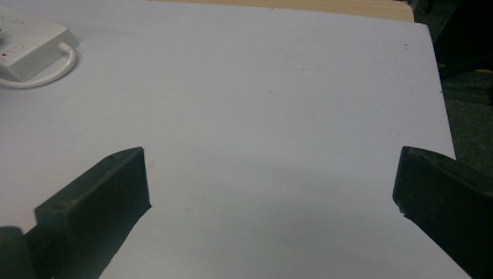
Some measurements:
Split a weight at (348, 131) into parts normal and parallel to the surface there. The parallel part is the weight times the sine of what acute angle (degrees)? about 0°
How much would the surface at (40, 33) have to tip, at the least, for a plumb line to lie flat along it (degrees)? about 89°
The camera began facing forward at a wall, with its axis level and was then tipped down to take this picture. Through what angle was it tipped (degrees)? about 54°
